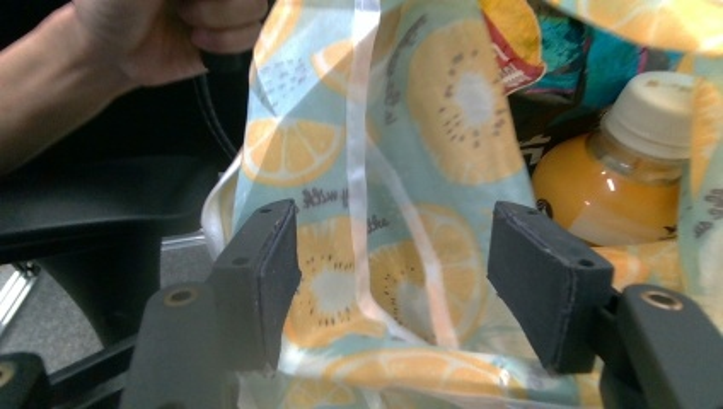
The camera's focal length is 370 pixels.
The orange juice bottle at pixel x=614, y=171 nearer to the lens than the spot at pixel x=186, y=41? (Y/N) Y
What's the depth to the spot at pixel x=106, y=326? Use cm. The camera is 36.0 cm from the spot at pixel x=106, y=326.
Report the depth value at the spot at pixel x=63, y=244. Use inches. 10.4 in or so.
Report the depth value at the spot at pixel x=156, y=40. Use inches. About 8.7 in from the camera.
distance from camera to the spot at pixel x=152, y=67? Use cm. Roughly 23.0 cm.
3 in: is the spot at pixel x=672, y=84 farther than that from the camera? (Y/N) Y
